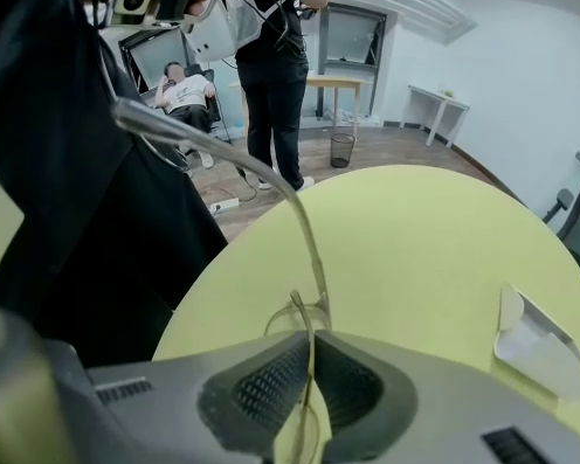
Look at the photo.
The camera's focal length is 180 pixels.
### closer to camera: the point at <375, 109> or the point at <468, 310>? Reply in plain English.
That would be the point at <468, 310>.

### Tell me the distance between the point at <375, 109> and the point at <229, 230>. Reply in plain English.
The distance is about 2847 mm.

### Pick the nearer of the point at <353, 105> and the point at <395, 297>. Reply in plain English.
That would be the point at <395, 297>.

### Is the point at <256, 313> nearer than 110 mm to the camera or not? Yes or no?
no

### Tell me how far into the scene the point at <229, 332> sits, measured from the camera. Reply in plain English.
It's about 133 mm away.

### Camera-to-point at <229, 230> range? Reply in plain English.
About 1195 mm.

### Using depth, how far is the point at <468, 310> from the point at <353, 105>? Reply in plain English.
Close to 2998 mm.

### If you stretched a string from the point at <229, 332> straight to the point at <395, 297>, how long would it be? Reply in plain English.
I get 150 mm.

